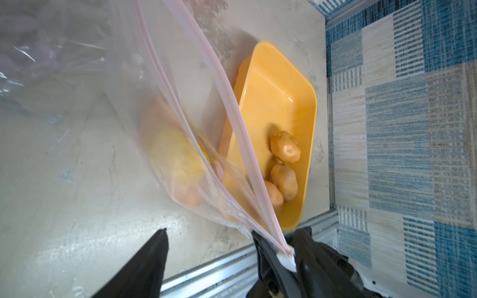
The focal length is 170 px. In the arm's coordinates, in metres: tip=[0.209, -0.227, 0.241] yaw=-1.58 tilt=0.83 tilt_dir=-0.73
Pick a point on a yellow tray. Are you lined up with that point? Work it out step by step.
Yellow tray: pixel (275, 94)
Spot straight below the gripper: (150, 191)
Offset right in the picture ≈ 0.306 m
Offset up in the picture ≈ 0.223 m
Picture right, in the arm's axes = (cos(yaw), sin(yaw)) = (cos(-1.58), sin(-1.58)) = (-0.009, -1.000)
Picture up, in the arm's axes = (-sin(yaw), cos(yaw)) = (1.000, -0.009)
Move = offset right × picture right + offset up × picture up = 0.306 × (-0.009, -1.000) + 0.223 × (1.000, -0.009) = (0.220, -0.308) m
Goal = tip + move = (0.209, -0.227) + (0.220, -0.308) = (0.429, -0.535) m
Distance to move = √(0.220² + (-0.308)²) = 0.379 m
Lined up (within 0.02 m)? 0.379 ≥ 0.02, so no
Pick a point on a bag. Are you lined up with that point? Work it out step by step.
Bag: pixel (156, 41)
Spot straight below the gripper: (150, 191)
Offset right in the picture ≈ -0.004 m
Offset up in the picture ≈ 0.244 m
Picture right, in the arm's axes = (cos(yaw), sin(yaw)) = (cos(-1.58), sin(-1.58)) = (-0.009, -1.000)
Picture up, in the arm's axes = (-sin(yaw), cos(yaw)) = (1.000, -0.009)
Move = offset right × picture right + offset up × picture up = -0.004 × (-0.009, -1.000) + 0.244 × (1.000, -0.009) = (0.244, 0.002) m
Goal = tip + move = (0.209, -0.227) + (0.244, 0.002) = (0.453, -0.225) m
Distance to move = √(0.244² + 0.002²) = 0.244 m
Lined up (within 0.02 m)? 0.244 ≥ 0.02, so no
